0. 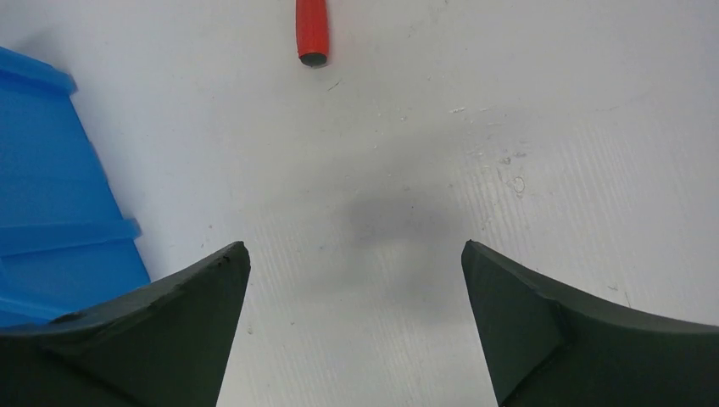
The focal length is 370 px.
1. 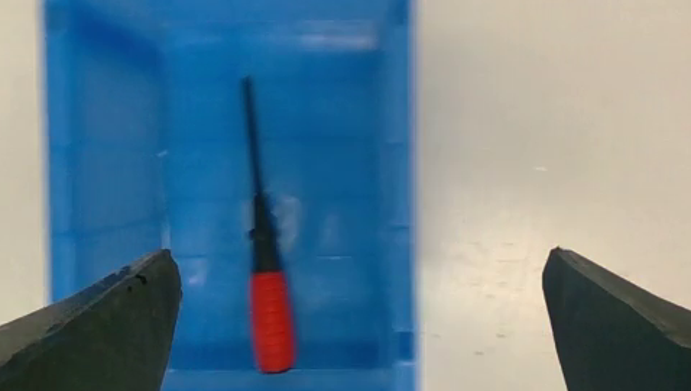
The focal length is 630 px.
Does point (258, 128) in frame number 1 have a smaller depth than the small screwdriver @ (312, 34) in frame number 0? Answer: No
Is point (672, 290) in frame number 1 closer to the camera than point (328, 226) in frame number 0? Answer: No
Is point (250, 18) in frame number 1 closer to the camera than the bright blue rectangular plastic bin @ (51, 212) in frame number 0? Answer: No
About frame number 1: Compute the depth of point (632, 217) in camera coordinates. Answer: 361 mm
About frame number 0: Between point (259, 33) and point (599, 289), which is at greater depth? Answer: Point (259, 33)
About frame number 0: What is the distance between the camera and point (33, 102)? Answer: 267 mm
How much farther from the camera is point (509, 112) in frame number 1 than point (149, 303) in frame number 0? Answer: 276 mm
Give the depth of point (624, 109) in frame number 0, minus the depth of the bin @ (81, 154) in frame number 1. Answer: -42 mm
